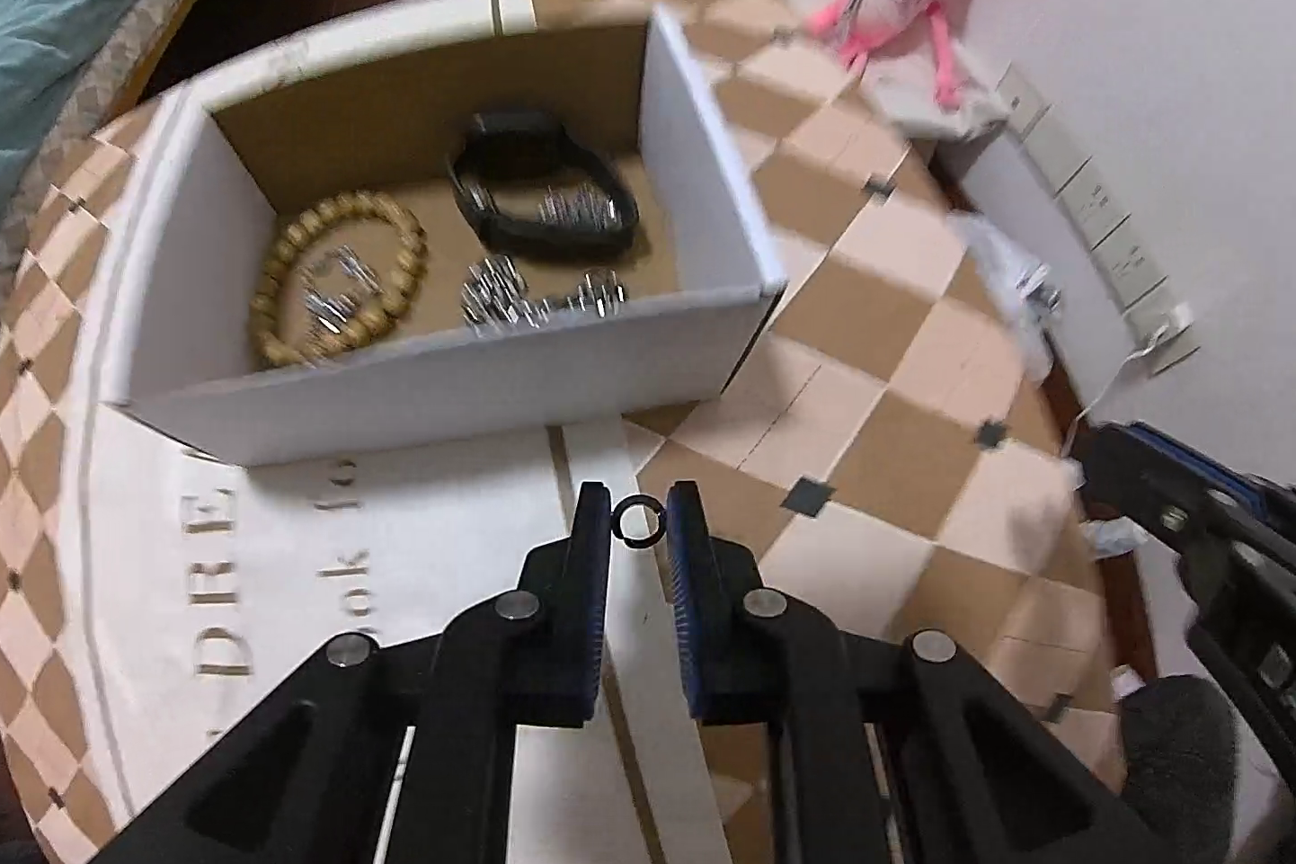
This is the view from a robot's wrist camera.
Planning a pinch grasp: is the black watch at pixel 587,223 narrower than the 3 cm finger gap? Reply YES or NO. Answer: NO
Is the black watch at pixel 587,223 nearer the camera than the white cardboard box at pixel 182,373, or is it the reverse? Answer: The white cardboard box
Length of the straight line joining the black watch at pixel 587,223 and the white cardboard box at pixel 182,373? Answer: About 155 mm
